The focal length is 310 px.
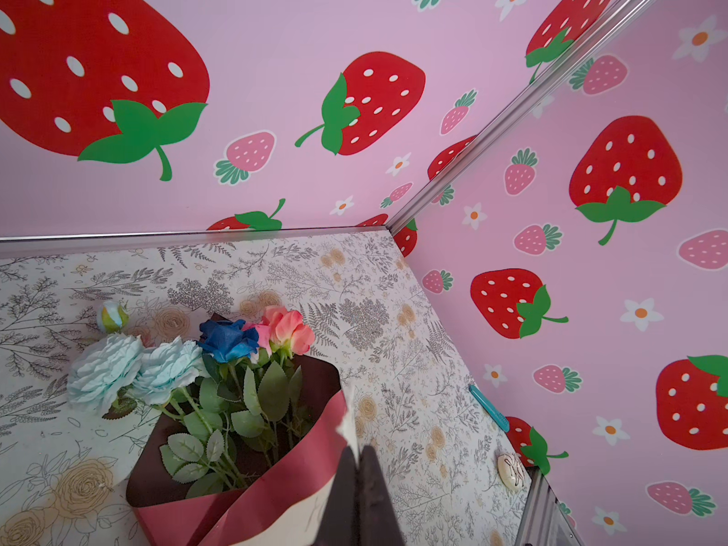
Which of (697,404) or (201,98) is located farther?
(697,404)

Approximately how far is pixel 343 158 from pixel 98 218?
1.186ft

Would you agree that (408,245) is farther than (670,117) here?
Yes

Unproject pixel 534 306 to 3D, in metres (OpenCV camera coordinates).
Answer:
(0.414, 0.079, 0.740)

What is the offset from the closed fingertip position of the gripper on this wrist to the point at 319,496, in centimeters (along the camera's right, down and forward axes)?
(-4.6, 17.1, 22.7)

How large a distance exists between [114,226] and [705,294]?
0.970 meters

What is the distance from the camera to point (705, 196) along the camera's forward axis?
1.807 ft

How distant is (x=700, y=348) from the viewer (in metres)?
0.573

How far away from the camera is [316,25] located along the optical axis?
0.333 metres

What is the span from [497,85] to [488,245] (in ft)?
1.094

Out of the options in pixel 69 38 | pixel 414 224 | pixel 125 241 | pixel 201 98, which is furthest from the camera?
pixel 414 224

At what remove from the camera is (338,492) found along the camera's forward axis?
0.232 ft

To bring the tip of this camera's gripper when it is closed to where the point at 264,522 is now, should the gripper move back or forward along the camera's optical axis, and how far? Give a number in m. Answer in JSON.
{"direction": "forward", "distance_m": 0.211}

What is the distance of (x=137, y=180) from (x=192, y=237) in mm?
115

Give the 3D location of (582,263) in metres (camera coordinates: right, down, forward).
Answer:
(0.477, -0.018, 0.672)

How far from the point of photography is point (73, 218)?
1.186 feet

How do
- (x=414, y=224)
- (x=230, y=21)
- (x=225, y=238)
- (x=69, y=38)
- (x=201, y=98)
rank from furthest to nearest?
(x=414, y=224) → (x=225, y=238) → (x=201, y=98) → (x=230, y=21) → (x=69, y=38)

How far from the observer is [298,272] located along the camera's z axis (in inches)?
22.62

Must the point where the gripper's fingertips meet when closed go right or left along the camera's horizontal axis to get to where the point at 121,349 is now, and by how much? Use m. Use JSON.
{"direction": "left", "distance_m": 0.234}

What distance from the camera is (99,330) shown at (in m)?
0.334

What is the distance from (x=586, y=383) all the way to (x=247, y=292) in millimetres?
753

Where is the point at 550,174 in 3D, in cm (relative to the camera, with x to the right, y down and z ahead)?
(41.5, -20.3, 69.2)

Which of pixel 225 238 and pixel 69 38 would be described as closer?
pixel 69 38

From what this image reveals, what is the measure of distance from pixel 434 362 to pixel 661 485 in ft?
1.697

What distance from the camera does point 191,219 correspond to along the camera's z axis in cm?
46.9

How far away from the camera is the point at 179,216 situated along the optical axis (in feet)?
1.475

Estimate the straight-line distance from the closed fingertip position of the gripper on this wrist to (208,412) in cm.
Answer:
31.6
